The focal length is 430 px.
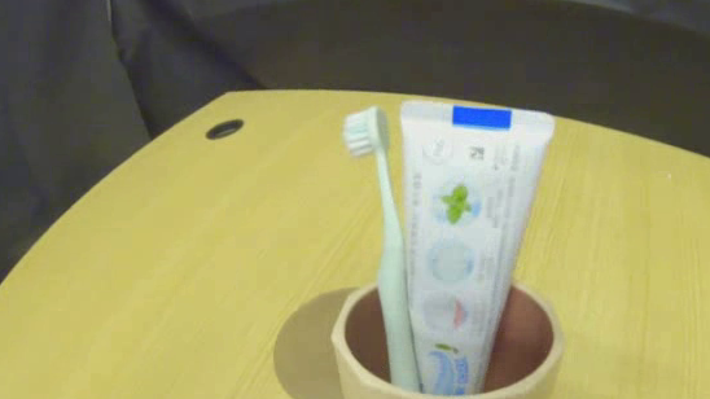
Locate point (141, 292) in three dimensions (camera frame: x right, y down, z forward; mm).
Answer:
(-201, 79, 340)

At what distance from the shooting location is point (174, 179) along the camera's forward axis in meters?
0.499

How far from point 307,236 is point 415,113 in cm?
26.2

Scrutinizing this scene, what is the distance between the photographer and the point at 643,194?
0.334 metres

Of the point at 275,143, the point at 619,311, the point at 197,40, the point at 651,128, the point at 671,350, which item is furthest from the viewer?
the point at 197,40

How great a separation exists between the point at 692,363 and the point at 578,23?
15.09 inches

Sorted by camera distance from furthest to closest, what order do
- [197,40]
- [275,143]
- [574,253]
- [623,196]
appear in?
[197,40] → [275,143] → [623,196] → [574,253]

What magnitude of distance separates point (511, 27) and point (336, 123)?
24.9 cm

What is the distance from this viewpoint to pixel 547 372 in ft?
0.335

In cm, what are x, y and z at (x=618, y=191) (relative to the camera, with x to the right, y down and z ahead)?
(24.7, -2.4, 34.1)

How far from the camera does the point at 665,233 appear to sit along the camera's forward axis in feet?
0.940

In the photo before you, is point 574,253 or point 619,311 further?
point 574,253

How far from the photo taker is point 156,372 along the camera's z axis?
263 mm

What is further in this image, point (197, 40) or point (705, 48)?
point (197, 40)

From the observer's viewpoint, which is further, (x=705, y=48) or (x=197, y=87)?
(x=197, y=87)

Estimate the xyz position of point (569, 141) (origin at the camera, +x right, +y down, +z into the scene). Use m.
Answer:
(0.231, -0.086, 0.419)

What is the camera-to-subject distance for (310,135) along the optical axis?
0.517 metres

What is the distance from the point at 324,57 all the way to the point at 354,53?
4.7 centimetres

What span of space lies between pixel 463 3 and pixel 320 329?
39.9 centimetres

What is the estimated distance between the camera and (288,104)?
62.3cm

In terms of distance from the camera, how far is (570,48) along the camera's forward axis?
386mm

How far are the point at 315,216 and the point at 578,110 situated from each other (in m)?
0.329

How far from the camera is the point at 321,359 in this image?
0.807 ft
